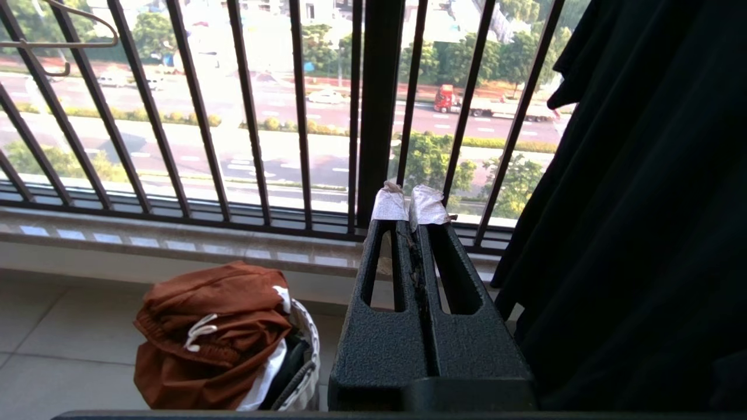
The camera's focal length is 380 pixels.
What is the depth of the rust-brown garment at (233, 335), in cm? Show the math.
Real size ≈ 26.5 cm
Edges: (145, 335), (285, 335)
Apparent size = 285 − 145 = 140 px
Depth = focal length × real size / apparent size = 380 × 26.5 / 140 = 71.9 cm
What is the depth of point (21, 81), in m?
0.913
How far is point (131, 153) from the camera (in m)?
1.041
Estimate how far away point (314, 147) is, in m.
0.999
